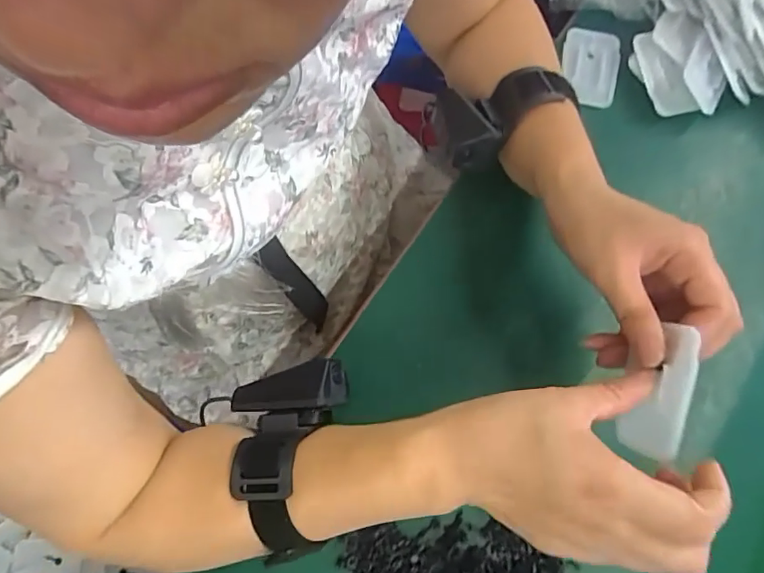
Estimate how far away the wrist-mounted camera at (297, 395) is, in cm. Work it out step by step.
Edges: (231, 410), (343, 369)
Real span ≈ 7.2 cm
Apparent span = √((343 − 231)² + (410 − 369)²) = 119 px
Focal length ≈ 520 px
Distance = focal length × real span / apparent span = 520 × 7.2 / 119 = 31.5 cm
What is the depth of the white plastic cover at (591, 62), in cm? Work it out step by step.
Edges: (591, 30), (591, 106)
Real span ≈ 6.1 cm
Apparent span = 106 − 30 = 76 px
Distance = focal length × real span / apparent span = 520 × 6.1 / 76 = 41.7 cm
